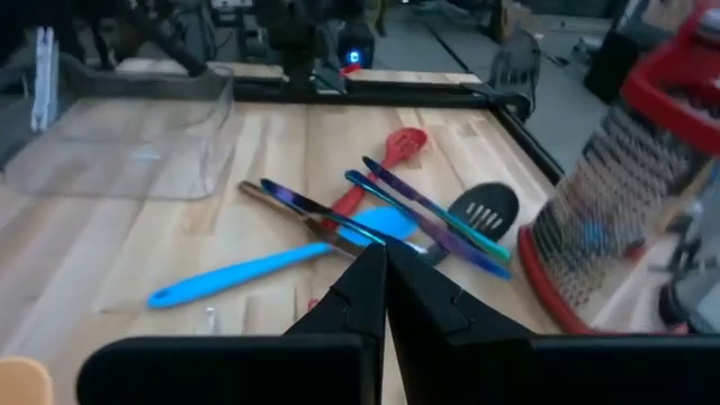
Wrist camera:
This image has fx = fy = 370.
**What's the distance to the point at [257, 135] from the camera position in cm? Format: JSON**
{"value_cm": 55.8}

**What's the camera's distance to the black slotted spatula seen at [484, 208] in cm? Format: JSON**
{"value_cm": 42.4}

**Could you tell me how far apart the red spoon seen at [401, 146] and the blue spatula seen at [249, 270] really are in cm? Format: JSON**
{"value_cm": 29.8}

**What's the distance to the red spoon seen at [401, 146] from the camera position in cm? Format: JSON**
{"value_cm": 54.5}

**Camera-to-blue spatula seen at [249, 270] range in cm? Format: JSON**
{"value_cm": 34.7}

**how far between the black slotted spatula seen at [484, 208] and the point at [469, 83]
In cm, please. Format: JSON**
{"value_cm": 41.1}

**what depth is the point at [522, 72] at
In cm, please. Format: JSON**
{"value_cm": 257.5}

